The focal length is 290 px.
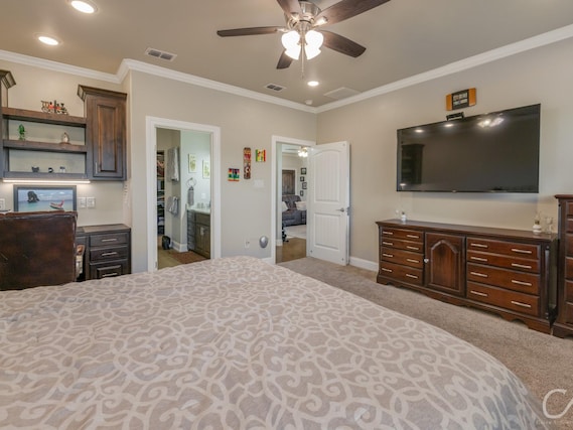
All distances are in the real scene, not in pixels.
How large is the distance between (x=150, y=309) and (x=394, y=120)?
13.0 feet

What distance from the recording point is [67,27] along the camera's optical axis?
2718mm

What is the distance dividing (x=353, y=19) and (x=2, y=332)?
3089mm

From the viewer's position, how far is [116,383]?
81 centimetres

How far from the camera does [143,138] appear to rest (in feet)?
11.6

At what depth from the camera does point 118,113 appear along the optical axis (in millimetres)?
3557

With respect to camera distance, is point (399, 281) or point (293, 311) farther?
point (399, 281)

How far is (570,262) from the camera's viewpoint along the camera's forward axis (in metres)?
2.35

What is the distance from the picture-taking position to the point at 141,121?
352cm

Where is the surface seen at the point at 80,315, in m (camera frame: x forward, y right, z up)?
(1.25, -0.88, -0.43)

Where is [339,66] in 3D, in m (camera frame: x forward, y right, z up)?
(3.50, 0.65, 1.80)

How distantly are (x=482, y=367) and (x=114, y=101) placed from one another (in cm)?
420

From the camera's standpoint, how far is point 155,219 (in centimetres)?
365

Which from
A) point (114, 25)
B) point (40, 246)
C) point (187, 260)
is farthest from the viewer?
point (187, 260)

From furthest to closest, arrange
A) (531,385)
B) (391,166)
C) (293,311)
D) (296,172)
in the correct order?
(296,172), (391,166), (531,385), (293,311)

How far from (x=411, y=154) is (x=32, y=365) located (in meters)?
3.96

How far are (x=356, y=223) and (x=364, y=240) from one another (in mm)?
304

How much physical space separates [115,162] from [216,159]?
1.25m

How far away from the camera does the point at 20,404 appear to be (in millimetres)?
727

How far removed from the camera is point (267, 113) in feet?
15.4

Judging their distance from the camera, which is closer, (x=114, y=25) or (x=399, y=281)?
(x=114, y=25)

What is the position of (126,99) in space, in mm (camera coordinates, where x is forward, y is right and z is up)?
(3575, -1962, 1424)

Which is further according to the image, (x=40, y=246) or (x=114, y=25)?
(x=114, y=25)
